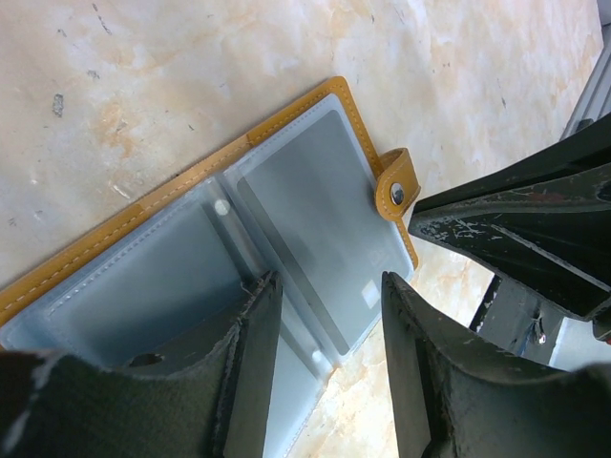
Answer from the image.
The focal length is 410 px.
(1) Depth difference? the point at (x=343, y=122) vs. the point at (x=214, y=248).
Solution: roughly 3.8 centimetres
(2) What's the camera's distance to the point at (x=121, y=250)?
Solution: roughly 11.8 centimetres
(3) Please report the distance between the lens and the point at (x=423, y=301).
Solution: roughly 11.1 centimetres
